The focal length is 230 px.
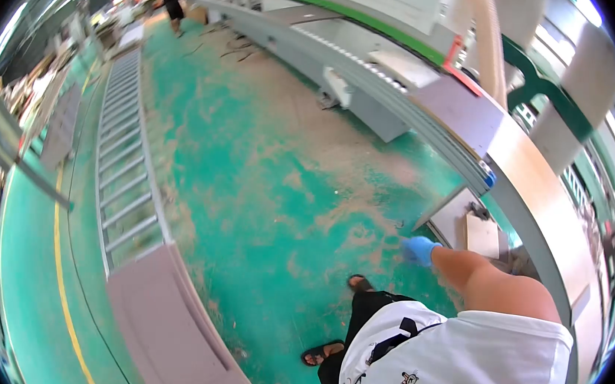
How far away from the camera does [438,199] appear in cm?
163.2

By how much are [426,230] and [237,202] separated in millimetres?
1394

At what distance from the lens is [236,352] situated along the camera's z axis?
109.3 centimetres

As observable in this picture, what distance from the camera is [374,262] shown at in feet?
4.65

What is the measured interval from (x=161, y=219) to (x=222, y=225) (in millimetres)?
438

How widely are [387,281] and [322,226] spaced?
1.896ft

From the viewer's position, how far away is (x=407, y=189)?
66.67 inches

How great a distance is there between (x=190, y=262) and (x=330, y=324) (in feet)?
3.24

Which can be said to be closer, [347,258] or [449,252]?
[449,252]

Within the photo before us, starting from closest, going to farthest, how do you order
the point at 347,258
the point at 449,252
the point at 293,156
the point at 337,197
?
the point at 449,252
the point at 347,258
the point at 337,197
the point at 293,156

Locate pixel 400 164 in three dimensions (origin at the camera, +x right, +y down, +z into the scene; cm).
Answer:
(77.6, -23.3, 178.1)

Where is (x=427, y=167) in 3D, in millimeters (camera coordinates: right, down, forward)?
(1029, -210, 1752)

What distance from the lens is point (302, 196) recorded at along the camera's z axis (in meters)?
1.59

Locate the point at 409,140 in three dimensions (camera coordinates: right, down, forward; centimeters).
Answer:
(89.1, -44.6, 180.6)

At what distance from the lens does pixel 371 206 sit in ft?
5.19

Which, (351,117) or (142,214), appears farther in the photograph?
(351,117)

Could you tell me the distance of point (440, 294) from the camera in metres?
1.25

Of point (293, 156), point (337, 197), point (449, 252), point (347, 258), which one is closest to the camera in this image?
point (449, 252)

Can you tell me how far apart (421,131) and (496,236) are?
1.08 metres

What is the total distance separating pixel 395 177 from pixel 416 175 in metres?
0.20

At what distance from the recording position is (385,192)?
165.8 cm

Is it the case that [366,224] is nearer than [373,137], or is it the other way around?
[366,224]

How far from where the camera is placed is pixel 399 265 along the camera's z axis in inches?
54.99
